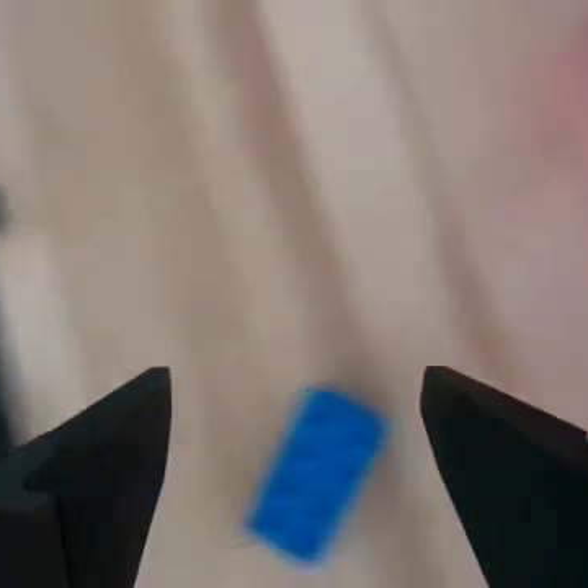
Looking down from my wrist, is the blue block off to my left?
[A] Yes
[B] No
B
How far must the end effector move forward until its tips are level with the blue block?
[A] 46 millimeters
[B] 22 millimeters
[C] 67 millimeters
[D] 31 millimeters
C
